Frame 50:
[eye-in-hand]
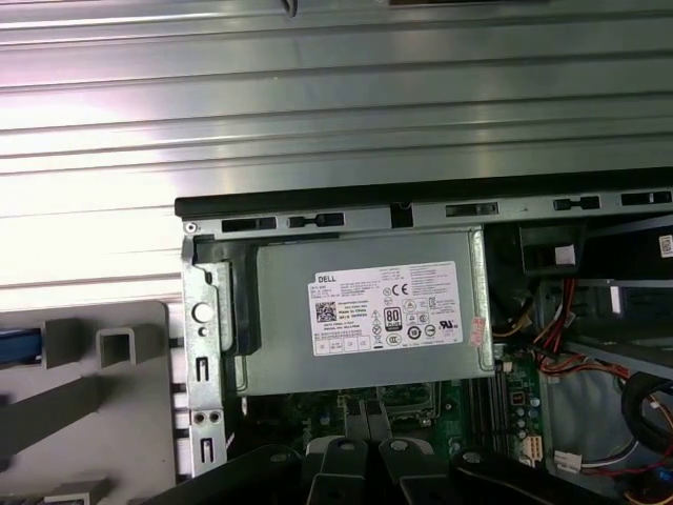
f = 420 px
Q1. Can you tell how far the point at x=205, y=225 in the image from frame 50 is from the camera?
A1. 20.5 centimeters.

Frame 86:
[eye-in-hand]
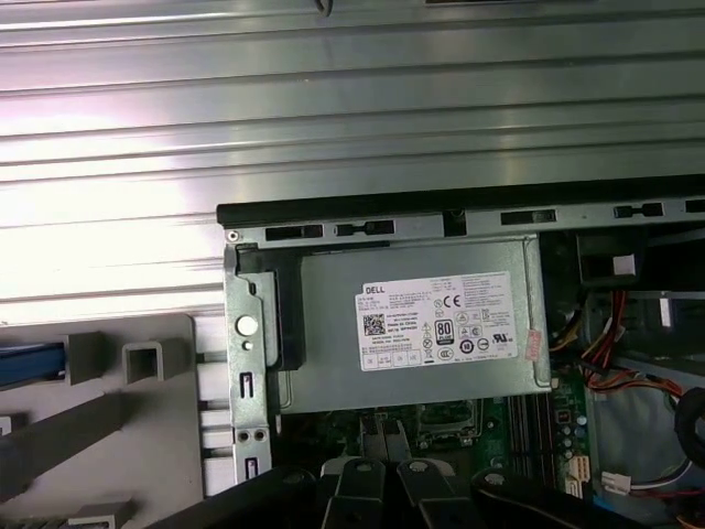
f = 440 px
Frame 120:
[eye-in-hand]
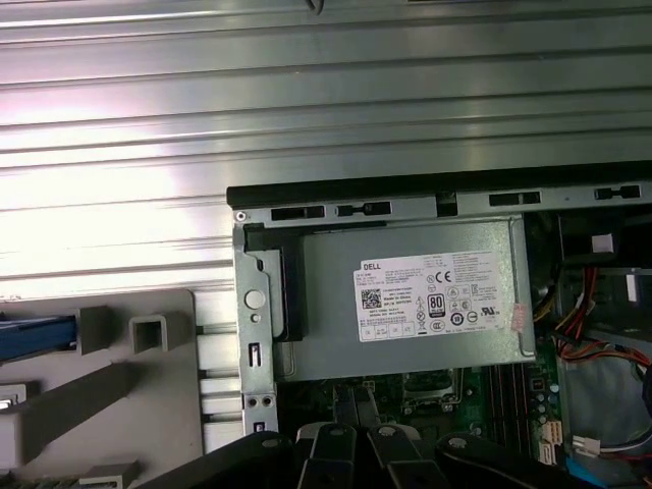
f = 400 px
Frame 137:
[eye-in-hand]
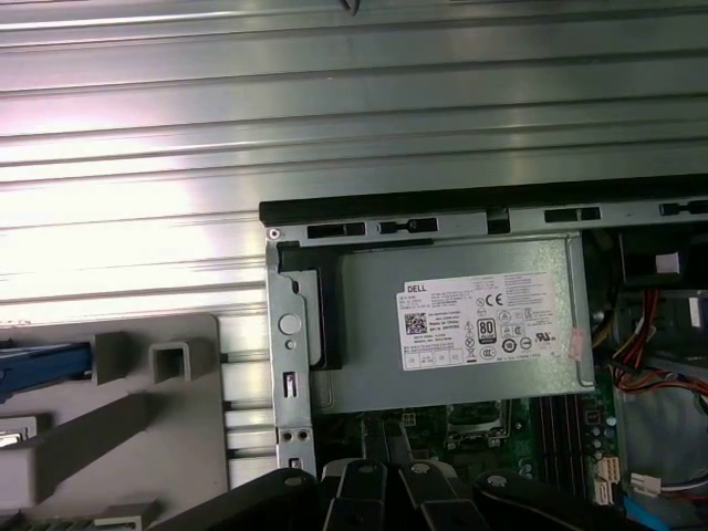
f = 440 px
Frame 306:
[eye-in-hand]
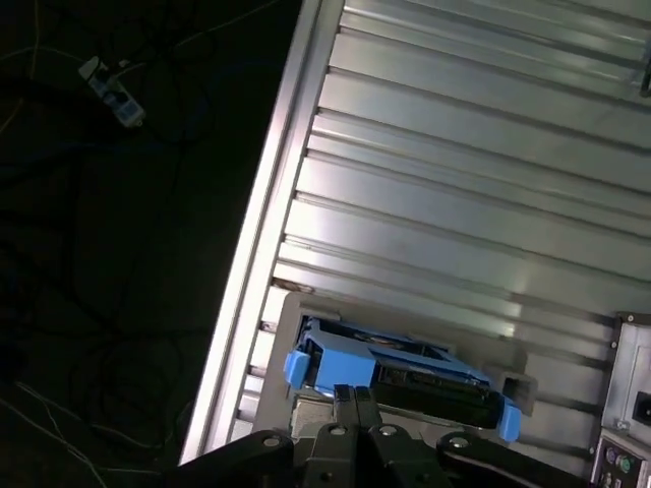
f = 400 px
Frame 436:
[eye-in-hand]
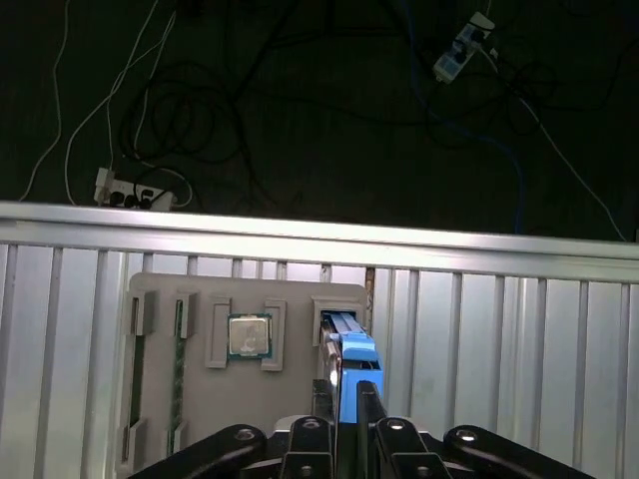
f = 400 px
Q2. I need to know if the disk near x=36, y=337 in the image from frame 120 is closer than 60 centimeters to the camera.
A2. Yes.

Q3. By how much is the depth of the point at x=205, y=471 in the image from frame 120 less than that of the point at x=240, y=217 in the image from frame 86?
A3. 11.2 centimeters.

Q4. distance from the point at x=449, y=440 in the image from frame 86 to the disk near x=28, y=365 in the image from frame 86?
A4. 30.8 centimeters.

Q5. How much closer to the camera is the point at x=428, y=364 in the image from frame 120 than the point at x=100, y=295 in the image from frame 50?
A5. 15.6 centimeters.

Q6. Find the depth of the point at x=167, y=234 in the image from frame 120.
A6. 36.9 centimeters.

